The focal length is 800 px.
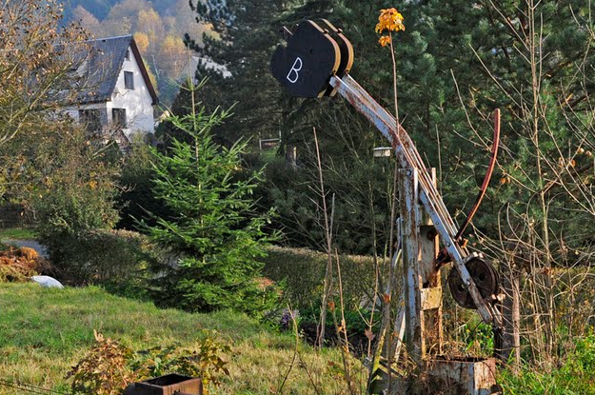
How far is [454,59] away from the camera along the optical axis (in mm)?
16806

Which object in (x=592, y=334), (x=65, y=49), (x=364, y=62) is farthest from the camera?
(x=65, y=49)

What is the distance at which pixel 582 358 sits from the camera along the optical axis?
6725mm

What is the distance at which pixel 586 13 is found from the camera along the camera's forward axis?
578 inches

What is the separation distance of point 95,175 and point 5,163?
312cm

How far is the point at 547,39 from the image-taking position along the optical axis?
50.3 feet

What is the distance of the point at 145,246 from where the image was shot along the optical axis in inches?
741

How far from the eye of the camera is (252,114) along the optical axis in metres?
32.1

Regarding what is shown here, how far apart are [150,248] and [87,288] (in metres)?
2.41

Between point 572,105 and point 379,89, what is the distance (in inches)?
185

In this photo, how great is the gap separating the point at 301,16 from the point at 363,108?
17.6 metres

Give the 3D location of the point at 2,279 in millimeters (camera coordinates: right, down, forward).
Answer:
(-6519, 1807, 17461)

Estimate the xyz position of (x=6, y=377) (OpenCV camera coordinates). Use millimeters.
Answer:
(-3010, 1859, 8145)

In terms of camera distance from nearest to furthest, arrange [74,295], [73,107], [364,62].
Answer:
1. [74,295]
2. [364,62]
3. [73,107]

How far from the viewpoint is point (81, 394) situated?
7.15m

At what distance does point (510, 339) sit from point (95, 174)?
66.7 ft

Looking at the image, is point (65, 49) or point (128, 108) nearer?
point (65, 49)

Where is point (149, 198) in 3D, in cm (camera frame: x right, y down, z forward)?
(-543, 4, 2934)

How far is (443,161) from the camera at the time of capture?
51.6ft

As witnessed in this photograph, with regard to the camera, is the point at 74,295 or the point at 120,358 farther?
the point at 74,295

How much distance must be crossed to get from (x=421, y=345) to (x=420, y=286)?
438 mm

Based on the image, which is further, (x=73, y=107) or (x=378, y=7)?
(x=73, y=107)

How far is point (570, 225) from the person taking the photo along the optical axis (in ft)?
35.3
